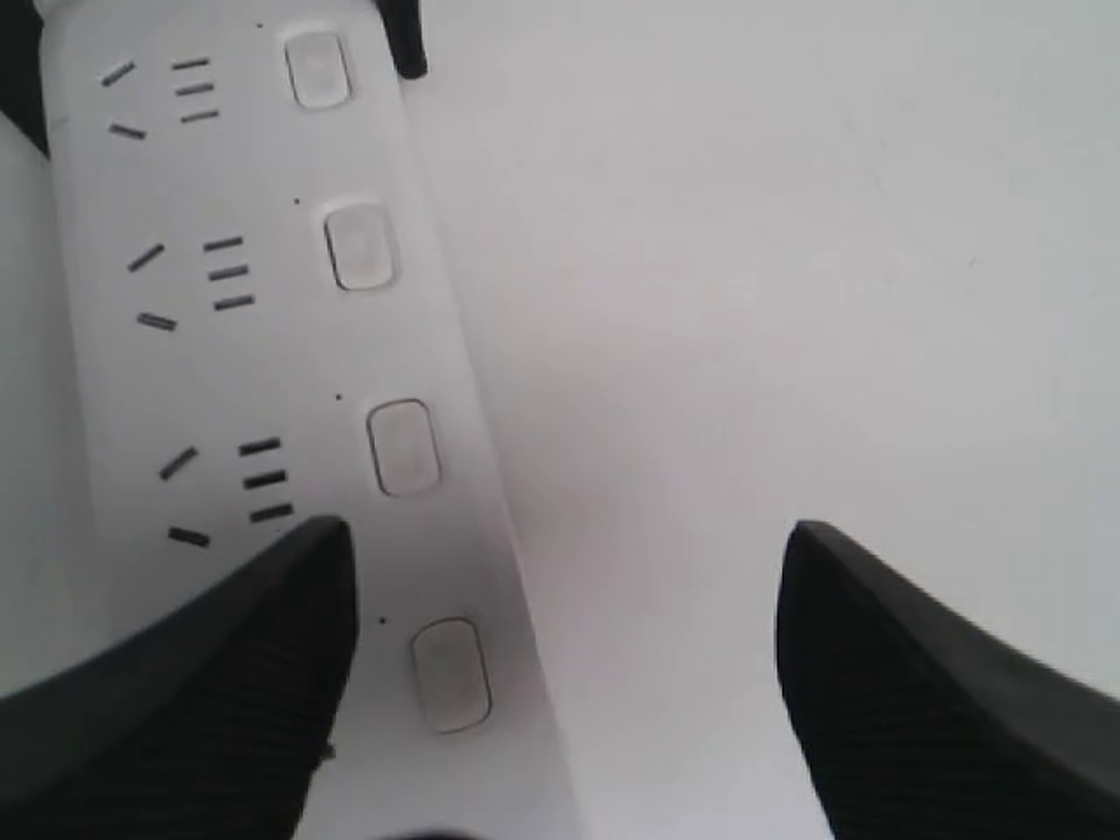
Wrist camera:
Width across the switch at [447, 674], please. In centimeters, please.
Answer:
1.2 centimeters
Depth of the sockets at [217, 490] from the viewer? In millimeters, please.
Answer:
154 millimeters
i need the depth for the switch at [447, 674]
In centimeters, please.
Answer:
14.8 centimeters
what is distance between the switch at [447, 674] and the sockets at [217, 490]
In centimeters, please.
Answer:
5.2 centimeters
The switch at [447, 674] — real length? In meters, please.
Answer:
0.018 meters
